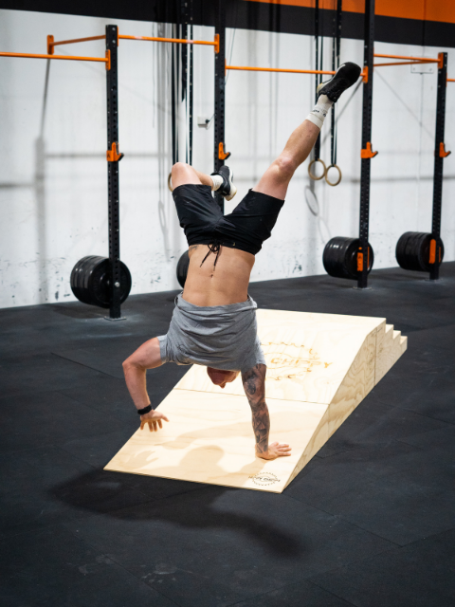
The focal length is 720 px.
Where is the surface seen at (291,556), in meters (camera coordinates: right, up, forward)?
(0.23, -0.89, 2.54)

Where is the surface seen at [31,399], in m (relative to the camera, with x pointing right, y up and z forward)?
(-1.17, -0.57, 4.31)

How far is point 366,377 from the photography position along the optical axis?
4.36 metres

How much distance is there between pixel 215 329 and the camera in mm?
2930

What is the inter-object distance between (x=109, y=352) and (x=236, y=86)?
4284mm

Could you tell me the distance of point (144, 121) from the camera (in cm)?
780

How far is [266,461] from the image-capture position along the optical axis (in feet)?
10.8

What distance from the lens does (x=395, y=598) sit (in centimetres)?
227

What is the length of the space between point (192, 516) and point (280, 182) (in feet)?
4.51

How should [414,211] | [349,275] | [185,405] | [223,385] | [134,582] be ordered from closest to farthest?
[134,582] < [223,385] < [185,405] < [349,275] < [414,211]

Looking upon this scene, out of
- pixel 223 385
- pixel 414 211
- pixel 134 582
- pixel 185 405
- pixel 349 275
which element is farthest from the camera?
pixel 414 211

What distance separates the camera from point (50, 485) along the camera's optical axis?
10.3 feet

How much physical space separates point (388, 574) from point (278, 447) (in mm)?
1003

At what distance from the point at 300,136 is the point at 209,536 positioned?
1.61m

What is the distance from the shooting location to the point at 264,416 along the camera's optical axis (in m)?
3.20

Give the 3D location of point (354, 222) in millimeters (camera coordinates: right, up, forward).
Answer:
(1690, 1082, 9641)

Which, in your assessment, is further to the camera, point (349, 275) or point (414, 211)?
point (414, 211)

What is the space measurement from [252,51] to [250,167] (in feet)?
4.40

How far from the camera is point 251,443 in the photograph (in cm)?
347

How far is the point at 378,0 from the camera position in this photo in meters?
9.36

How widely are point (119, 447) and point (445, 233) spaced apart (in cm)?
808

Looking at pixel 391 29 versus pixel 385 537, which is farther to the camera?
pixel 391 29

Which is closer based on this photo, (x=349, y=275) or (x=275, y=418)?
(x=275, y=418)
